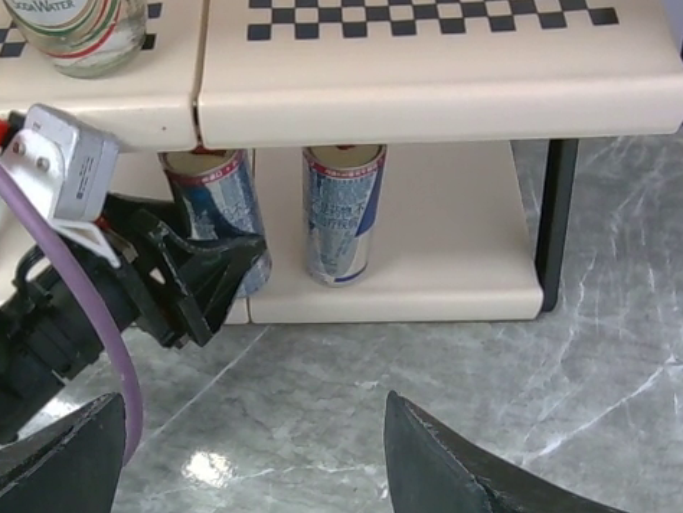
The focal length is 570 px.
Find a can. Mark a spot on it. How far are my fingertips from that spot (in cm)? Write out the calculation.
Where the fingertips would meet: at (251, 407), depth: about 14.9 cm
Can: at (342, 177), depth: about 35.0 cm
Ahead = object depth - fingertip depth = 35.0 - 14.9 = 20.1 cm
Right of the fingertips: about 4.9 cm
Down from the fingertips: about -11.7 cm
Total distance = sqrt(ahead^2 + right^2 + down^2) = sqrt(20.1^2 + 4.9^2 + (-11.7)^2) = 23.8 cm
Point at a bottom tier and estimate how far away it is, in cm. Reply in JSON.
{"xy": [451, 260], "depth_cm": 45.7}
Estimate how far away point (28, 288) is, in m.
0.301
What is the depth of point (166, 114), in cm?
27.4
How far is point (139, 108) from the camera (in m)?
0.274
